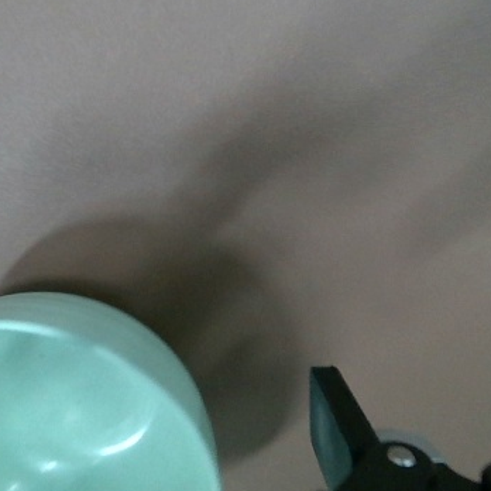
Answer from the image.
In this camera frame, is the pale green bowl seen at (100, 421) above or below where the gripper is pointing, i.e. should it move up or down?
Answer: down
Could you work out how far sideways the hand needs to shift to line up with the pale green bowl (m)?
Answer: left: 0.027
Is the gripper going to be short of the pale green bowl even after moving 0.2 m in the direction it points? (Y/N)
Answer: N
